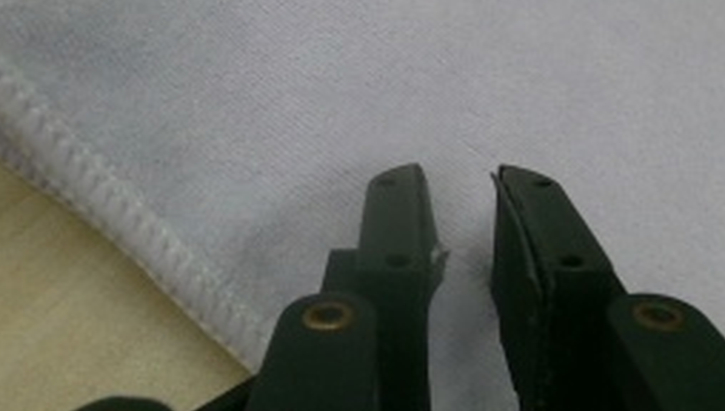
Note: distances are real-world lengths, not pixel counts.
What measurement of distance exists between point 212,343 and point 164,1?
64mm

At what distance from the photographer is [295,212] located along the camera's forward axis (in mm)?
104

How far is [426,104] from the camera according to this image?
0.427ft

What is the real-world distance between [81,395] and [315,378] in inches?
2.97

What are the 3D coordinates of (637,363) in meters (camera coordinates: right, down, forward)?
(0.027, 0.016, 0.060)

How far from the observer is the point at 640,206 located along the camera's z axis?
0.454 feet

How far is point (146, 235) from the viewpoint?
9.5 centimetres

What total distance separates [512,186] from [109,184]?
0.200 ft

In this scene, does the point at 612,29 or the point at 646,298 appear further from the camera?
the point at 612,29

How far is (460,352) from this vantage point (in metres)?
0.100

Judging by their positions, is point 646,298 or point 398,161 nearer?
point 646,298

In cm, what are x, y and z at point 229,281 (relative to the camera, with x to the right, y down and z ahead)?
(-2.0, 1.1, 9.7)

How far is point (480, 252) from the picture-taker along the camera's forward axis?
0.369ft

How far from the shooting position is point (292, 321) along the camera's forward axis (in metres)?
0.069

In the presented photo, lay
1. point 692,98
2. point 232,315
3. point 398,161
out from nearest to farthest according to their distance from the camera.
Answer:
point 232,315 < point 398,161 < point 692,98

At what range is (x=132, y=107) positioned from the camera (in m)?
0.104

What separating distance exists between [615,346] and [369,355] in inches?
1.04

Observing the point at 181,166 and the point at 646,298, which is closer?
the point at 646,298

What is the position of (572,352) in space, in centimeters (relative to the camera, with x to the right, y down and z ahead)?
(2.5, 1.8, 7.4)

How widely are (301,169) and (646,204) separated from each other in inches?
3.24

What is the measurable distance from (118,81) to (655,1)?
146 millimetres

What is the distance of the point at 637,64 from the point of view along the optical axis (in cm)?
16.0

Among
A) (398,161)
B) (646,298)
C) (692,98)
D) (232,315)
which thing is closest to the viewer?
(646,298)
